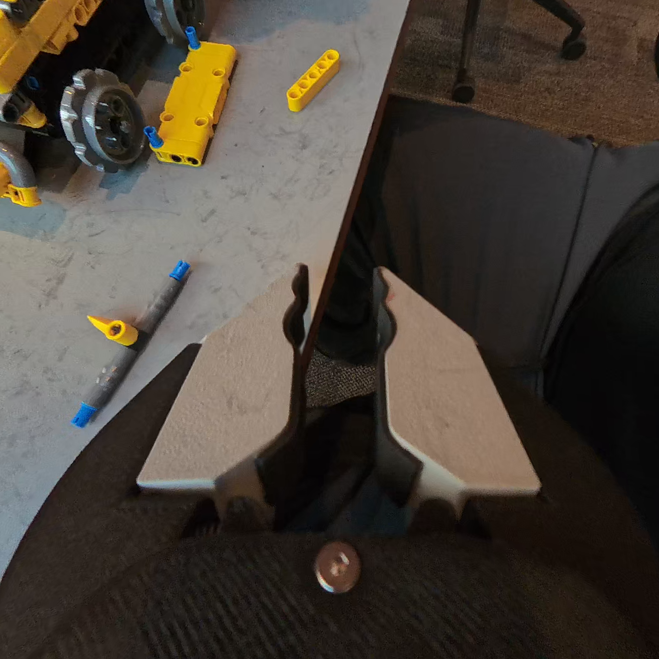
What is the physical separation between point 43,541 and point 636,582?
0.085m

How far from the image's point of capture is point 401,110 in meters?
0.310

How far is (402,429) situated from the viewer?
7.4 centimetres

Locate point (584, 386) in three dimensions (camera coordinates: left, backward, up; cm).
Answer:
(-14.0, -20.2, -3.1)

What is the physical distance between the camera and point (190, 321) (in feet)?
0.516

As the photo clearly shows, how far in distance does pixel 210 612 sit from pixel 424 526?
0.102 feet

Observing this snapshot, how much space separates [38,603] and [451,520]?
58 mm

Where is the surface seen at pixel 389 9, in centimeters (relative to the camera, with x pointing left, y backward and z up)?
(-3.5, -20.4, 18.6)

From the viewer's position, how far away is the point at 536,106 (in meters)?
1.017

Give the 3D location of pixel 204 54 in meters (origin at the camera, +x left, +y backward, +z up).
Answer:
(0.064, -0.186, 0.142)

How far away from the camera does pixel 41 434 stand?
146 millimetres

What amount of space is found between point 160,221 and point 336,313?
38.3 cm

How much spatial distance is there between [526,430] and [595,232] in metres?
0.243

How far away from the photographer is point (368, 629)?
47mm

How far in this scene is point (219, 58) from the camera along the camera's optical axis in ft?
0.608

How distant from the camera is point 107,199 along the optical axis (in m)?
0.173

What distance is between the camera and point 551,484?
0.064 metres
